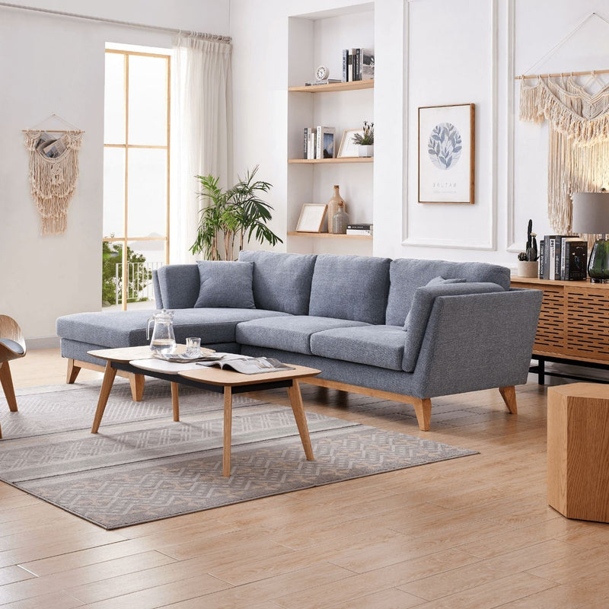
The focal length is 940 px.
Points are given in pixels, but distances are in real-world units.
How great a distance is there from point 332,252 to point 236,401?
3056 millimetres

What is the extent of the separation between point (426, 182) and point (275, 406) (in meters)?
2.46

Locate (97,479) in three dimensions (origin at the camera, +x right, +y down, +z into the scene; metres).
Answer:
(-0.85, 0.72, 3.88)

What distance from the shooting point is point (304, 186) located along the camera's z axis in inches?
332

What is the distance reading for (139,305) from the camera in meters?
8.88

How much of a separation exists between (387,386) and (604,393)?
5.55ft

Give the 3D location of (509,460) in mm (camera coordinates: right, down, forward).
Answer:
(935, 710, 4285)

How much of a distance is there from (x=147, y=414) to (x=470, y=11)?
368 centimetres

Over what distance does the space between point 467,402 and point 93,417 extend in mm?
2203

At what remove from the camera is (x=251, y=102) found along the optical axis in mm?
8594

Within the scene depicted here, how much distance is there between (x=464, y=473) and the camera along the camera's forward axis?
4.06 meters

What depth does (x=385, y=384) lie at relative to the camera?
5.05 m

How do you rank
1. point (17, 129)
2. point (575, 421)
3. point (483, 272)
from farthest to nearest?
1. point (17, 129)
2. point (483, 272)
3. point (575, 421)

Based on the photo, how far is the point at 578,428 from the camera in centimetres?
340

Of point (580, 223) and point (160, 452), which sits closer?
point (160, 452)

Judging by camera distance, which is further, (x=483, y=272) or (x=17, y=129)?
(x=17, y=129)

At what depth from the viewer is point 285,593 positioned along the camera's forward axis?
2.73 meters

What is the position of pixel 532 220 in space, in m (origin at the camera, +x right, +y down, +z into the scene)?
(1.54, -0.57, 6.36)

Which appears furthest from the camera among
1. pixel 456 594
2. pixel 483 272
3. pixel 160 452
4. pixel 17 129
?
pixel 17 129

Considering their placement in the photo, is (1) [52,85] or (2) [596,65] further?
(1) [52,85]

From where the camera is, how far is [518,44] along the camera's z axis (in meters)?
6.38

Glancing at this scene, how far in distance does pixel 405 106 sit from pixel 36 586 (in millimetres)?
5220

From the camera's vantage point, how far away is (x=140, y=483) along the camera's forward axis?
151 inches
